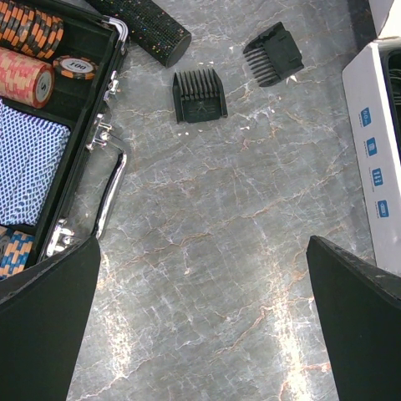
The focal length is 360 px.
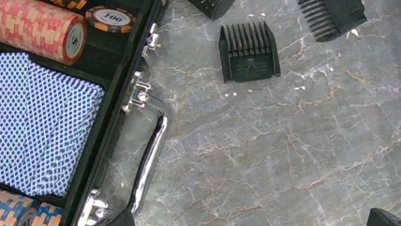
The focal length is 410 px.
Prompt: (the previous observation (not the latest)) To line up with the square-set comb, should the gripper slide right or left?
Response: right

